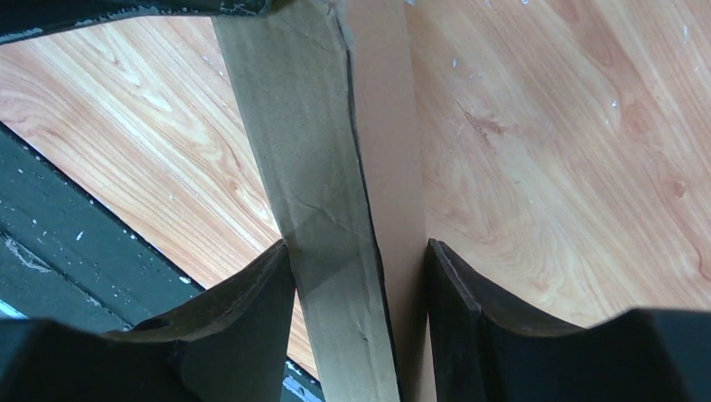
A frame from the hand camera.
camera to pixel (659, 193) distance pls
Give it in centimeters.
21.1 cm
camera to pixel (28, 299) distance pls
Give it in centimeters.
27.9 cm
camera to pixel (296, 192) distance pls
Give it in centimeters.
12.2 cm
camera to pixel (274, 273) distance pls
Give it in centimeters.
10.8 cm
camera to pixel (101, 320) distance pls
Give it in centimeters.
28.2 cm
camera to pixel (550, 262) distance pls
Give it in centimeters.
23.6 cm
